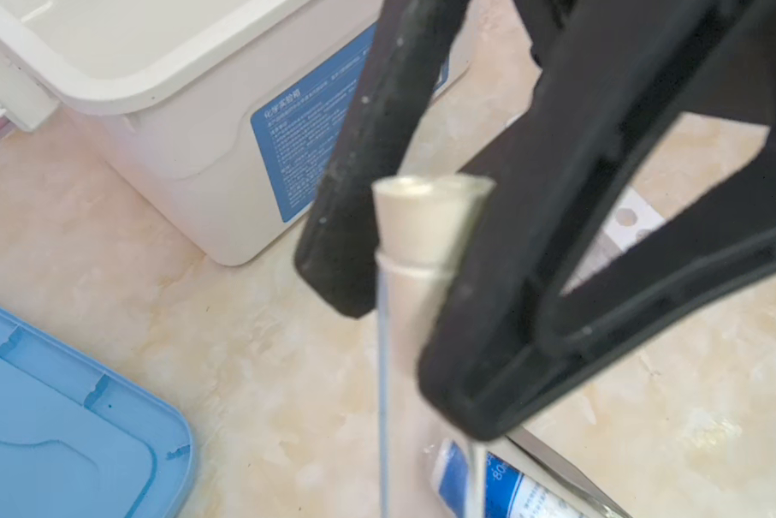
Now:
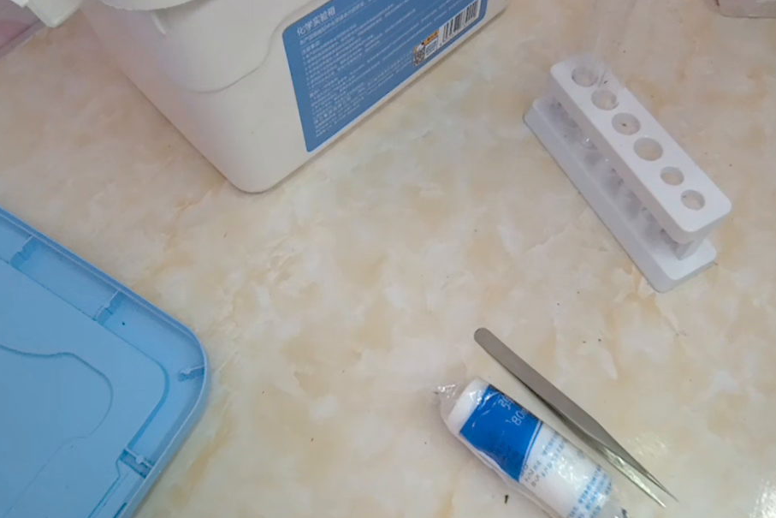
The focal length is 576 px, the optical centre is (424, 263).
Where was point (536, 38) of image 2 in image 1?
[498, 96]
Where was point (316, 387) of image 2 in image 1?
[301, 455]
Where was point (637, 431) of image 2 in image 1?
[618, 474]
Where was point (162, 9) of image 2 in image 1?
[131, 113]
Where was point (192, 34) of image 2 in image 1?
[163, 130]
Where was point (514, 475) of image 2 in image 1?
out of view
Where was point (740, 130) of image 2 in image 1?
[698, 169]
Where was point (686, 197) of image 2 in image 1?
hidden
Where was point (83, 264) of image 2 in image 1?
[68, 350]
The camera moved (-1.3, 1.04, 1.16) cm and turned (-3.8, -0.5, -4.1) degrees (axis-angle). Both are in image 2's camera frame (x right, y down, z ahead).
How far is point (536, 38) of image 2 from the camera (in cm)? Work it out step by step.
Same point in image 1: (498, 96)
Lens distortion: small, but non-square pixels can throw off triangulation
Depth by eye ≈ 46.8 cm
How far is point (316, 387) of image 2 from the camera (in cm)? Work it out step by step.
Same point in image 1: (301, 455)
Lens distortion: small, but non-square pixels can throw off triangulation
Depth by eye ≈ 33.2 cm
